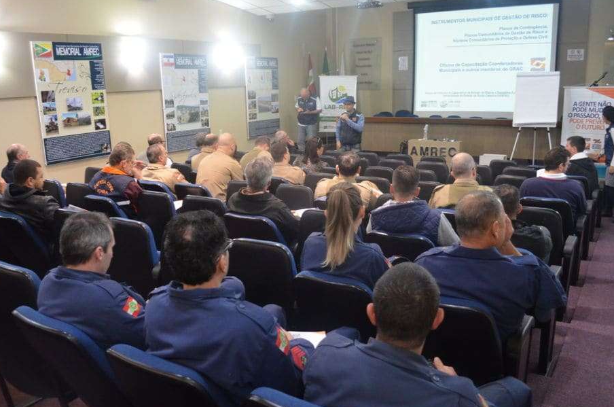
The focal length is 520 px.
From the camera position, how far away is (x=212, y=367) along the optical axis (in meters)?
1.57

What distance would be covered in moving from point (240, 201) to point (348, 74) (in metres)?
9.07

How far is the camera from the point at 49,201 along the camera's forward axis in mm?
3759

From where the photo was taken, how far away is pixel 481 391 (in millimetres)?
1865

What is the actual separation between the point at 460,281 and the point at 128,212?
3.11 metres

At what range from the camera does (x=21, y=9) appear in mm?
6537

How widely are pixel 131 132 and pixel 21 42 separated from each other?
80.6 inches

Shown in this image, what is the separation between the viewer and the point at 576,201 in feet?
14.4

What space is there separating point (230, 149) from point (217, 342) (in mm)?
4371

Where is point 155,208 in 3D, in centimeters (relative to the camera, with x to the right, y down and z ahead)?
(-122, 4, 419)

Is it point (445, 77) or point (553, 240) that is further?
point (445, 77)

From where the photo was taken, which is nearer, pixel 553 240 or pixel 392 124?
pixel 553 240

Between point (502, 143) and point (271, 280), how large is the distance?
7827 millimetres

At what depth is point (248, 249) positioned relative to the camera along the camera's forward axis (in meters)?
2.70

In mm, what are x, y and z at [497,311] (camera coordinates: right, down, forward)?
(793, 450, 2196)

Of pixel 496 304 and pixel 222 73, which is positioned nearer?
pixel 496 304

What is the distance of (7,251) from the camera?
12.5 feet

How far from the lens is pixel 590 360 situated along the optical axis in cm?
315

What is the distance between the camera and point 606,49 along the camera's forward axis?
9.29m

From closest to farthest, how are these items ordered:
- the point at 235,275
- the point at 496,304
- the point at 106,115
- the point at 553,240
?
1. the point at 496,304
2. the point at 235,275
3. the point at 553,240
4. the point at 106,115

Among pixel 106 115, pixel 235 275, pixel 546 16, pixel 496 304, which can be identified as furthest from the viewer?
pixel 546 16

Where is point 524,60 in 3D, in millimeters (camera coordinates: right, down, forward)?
(3949, -2596, 9682)

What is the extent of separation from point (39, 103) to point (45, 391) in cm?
546
